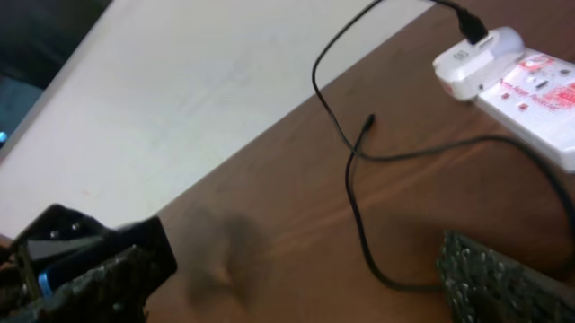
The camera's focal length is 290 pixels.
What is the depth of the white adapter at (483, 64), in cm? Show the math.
Physical size ≈ 4.2 cm
Edge pixels: (471, 44), (495, 82)
Apparent size = √((495 - 471)² + (82 - 44)²) = 45 px
Distance = focal length · physical size / apparent size = 290 · 4.2 / 45 = 27.1 cm
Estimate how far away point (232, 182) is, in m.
0.598
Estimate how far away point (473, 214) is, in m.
0.231
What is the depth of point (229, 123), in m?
0.638
